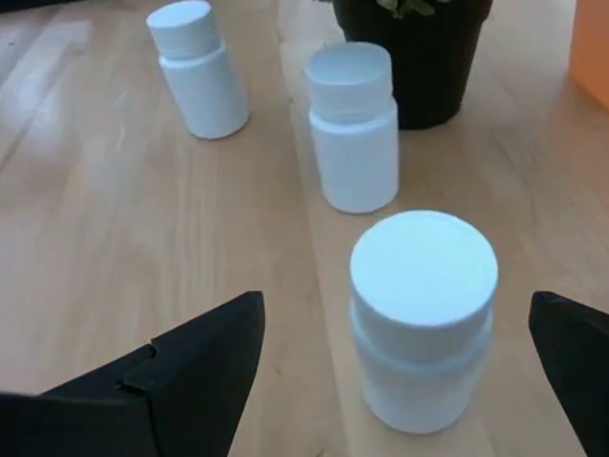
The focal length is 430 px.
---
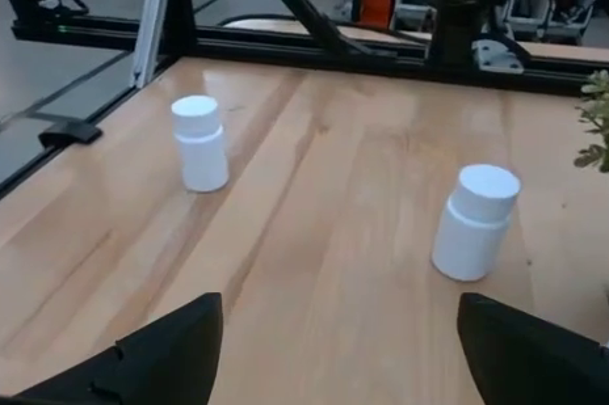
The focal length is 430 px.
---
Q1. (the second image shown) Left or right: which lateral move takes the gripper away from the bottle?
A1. left

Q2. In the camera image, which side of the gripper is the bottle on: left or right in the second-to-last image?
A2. left

